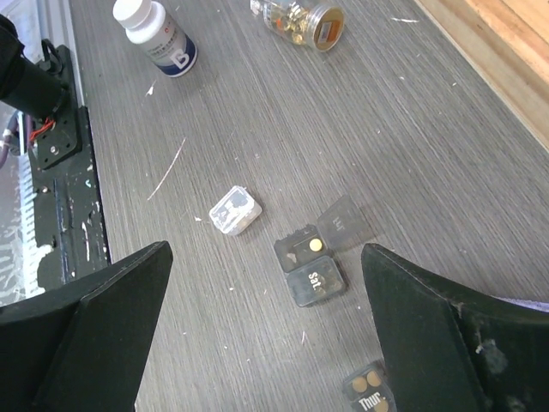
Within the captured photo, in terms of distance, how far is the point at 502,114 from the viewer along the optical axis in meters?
0.256

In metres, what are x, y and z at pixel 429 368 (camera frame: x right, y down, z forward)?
(0.041, 0.041, 0.086)

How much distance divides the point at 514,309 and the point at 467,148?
0.221 meters

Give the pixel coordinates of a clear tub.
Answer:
(235, 210)

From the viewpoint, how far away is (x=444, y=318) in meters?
0.077

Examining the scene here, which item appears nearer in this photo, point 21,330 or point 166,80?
point 21,330

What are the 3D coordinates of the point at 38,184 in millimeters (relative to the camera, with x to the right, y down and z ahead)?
(-306, -34, 440)

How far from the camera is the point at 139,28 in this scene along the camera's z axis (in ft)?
1.104

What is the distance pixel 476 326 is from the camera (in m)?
0.065

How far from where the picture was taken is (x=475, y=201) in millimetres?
247

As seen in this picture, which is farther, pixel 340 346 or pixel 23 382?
pixel 340 346

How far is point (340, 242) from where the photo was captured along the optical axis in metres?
0.274

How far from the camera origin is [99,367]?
9.1 centimetres

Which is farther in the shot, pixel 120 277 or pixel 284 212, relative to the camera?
pixel 284 212

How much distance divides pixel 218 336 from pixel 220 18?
357mm

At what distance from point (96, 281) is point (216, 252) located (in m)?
0.221

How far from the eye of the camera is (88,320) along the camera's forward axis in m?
0.085

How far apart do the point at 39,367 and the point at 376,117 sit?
28.9 centimetres
